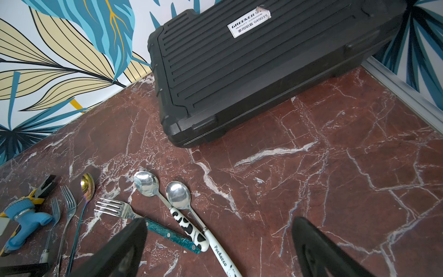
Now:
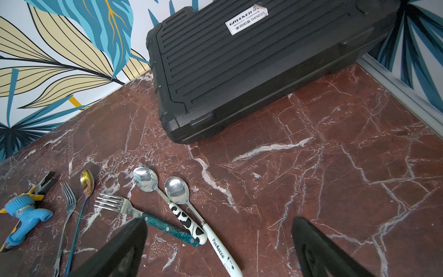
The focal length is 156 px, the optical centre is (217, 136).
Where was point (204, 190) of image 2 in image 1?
[206, 195]
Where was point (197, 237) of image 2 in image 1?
[199, 244]
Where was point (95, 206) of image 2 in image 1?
[95, 211]
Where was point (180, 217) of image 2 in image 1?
[181, 223]
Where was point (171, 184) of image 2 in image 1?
[172, 189]
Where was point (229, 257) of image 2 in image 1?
[232, 266]
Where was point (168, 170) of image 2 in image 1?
[169, 174]
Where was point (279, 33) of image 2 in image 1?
[282, 35]
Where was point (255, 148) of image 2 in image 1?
[257, 152]
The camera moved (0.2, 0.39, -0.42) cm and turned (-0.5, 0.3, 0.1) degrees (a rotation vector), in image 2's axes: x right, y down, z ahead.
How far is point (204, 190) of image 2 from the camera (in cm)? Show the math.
In image 1: (206, 195)
Lens distortion: small
With the camera's turn undone = (206, 195) rotated by (0.5, -0.3, -0.1) degrees = (205, 193)
Disparity in y = 193 - 190 = 3 px, too small to triangulate
Depth by eye ≈ 26.5 cm
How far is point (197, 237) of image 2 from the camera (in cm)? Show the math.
In image 1: (199, 244)
Lens distortion: small, but non-square pixels can throw off triangulation
Depth by eye ≈ 22.5 cm
